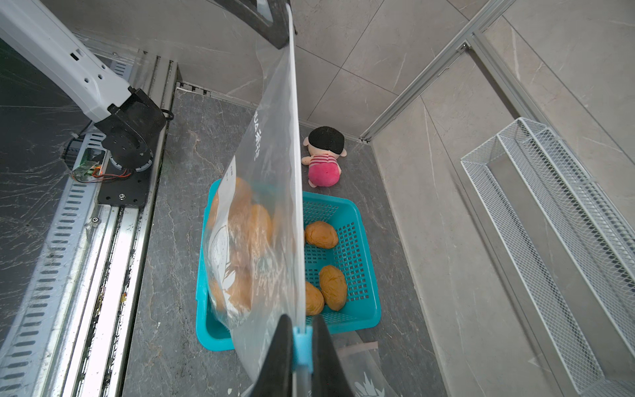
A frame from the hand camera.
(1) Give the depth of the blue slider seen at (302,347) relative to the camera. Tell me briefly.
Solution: Roughly 7.3 centimetres.
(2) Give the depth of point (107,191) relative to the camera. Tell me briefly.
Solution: Roughly 40.4 centimetres.
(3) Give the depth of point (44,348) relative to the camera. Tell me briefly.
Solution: Roughly 30.2 centimetres.
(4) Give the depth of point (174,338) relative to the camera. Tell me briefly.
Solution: Roughly 37.0 centimetres.
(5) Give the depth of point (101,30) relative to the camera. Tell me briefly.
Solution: Roughly 53.0 centimetres.
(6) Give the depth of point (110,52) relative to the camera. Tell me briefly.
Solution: Roughly 53.0 centimetres.
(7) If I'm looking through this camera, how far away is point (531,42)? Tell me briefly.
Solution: 53.6 centimetres, roughly.
